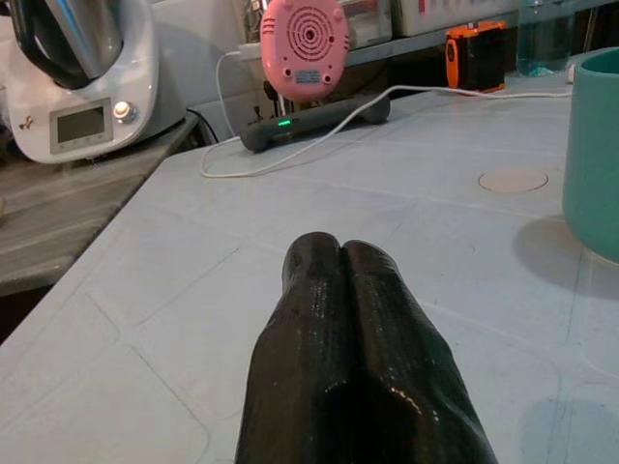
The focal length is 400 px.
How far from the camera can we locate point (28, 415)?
0.635 ft

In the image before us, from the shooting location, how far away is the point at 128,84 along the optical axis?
682mm

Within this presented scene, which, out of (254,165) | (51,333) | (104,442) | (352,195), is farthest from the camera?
(254,165)

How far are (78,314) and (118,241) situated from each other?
0.376ft

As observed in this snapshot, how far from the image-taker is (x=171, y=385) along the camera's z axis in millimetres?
190

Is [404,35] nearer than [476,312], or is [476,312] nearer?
[476,312]

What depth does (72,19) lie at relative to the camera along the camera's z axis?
0.654 meters

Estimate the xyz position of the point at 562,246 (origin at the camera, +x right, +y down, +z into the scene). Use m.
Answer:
(0.138, 0.008, 0.218)

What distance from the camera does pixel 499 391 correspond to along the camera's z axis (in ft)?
0.495

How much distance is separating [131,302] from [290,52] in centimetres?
40.9

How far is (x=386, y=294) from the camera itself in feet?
0.231

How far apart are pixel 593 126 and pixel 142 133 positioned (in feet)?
2.263

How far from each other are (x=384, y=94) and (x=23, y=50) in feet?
1.899

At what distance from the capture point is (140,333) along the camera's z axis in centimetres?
23.1

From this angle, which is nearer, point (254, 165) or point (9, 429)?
point (9, 429)

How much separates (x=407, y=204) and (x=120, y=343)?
0.218 m

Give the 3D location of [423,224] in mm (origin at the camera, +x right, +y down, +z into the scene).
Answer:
(74, -5, 270)

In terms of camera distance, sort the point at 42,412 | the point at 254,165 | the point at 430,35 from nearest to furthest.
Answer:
the point at 42,412
the point at 254,165
the point at 430,35

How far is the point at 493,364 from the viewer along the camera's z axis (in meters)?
0.162

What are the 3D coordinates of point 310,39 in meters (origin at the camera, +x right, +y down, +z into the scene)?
(-0.007, -0.271, 0.544)

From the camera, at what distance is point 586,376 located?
0.149 m

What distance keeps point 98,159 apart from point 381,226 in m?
0.612
